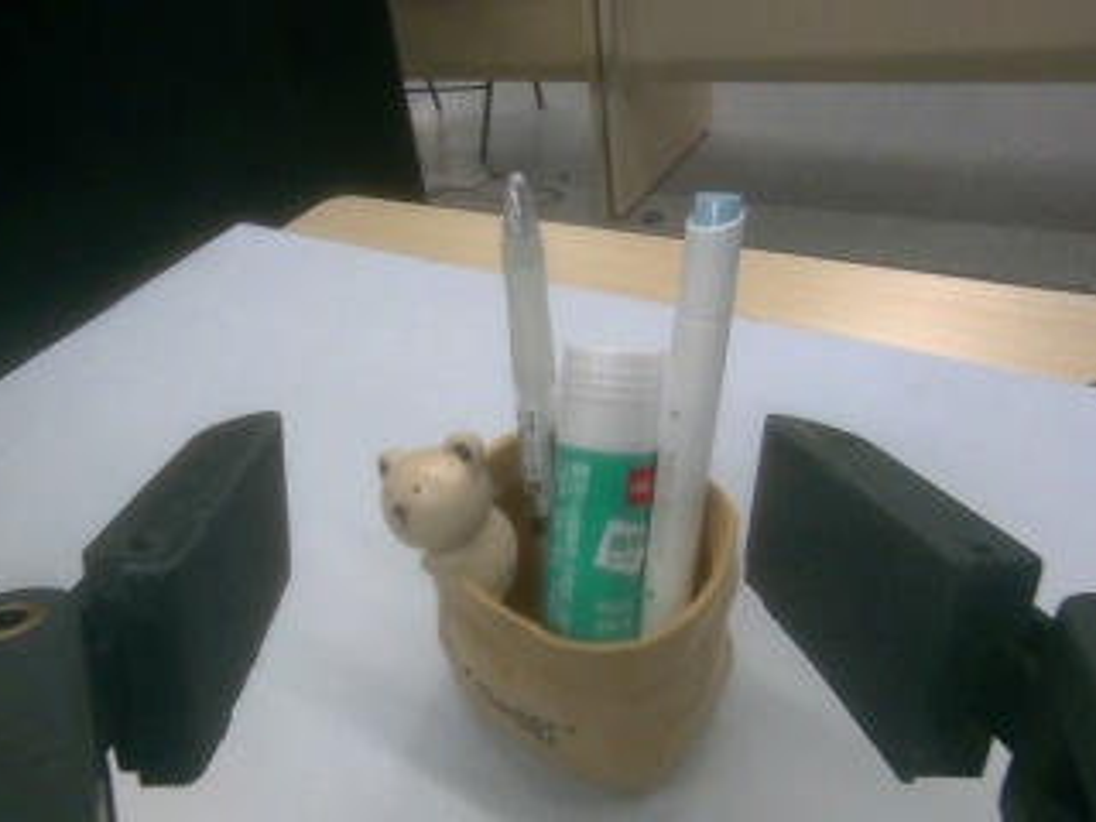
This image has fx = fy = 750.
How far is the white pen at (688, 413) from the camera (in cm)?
17.7
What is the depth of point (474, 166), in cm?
223.4
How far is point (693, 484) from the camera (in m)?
0.178
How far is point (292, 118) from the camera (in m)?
1.108
